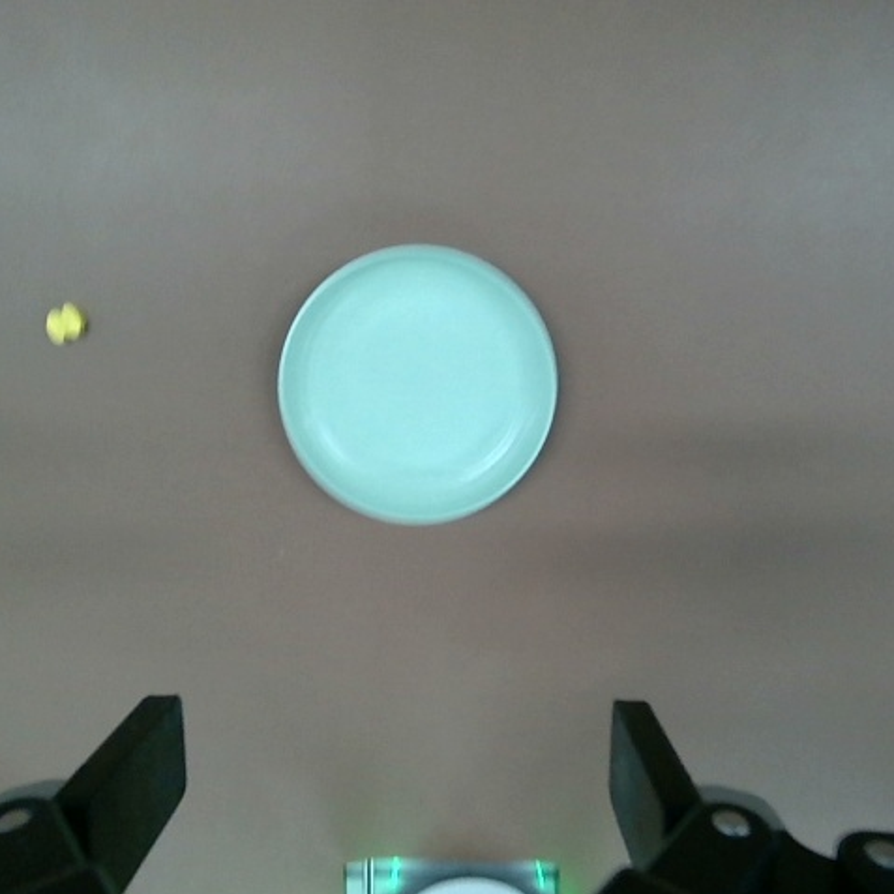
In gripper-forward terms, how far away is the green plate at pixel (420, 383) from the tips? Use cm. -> 38.6 cm
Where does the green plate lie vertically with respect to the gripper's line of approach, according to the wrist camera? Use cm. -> 6.7 cm up
